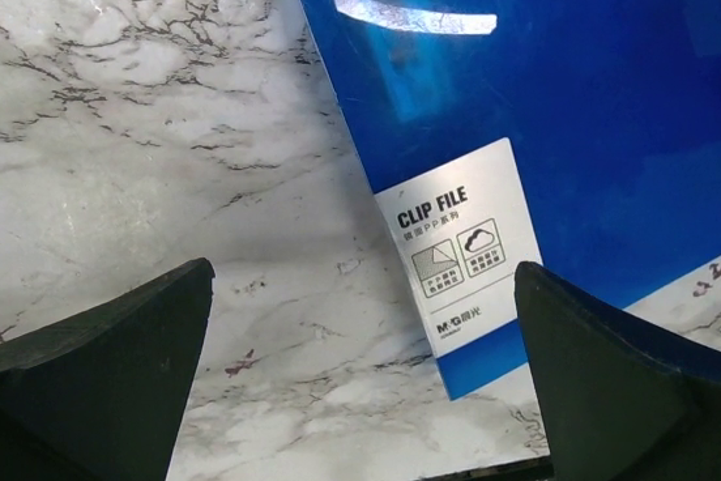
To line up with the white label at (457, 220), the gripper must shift right.
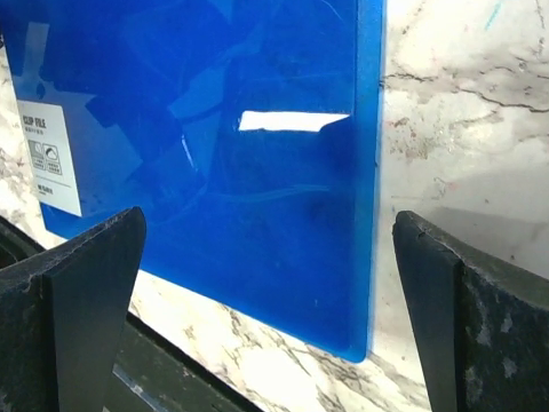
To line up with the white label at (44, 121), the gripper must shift left.
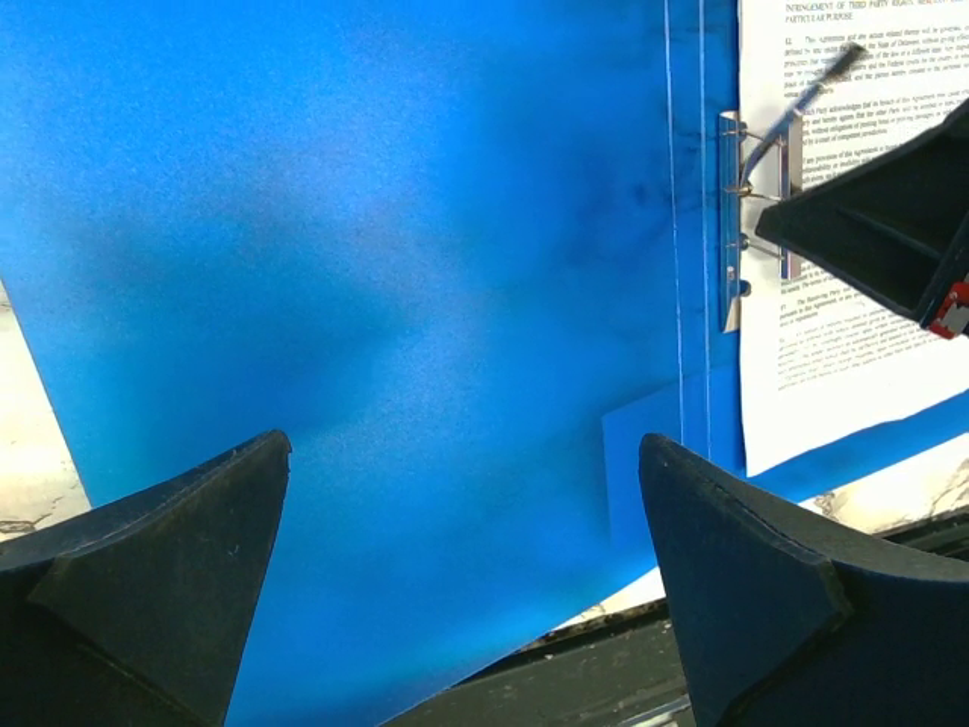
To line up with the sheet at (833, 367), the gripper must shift right.
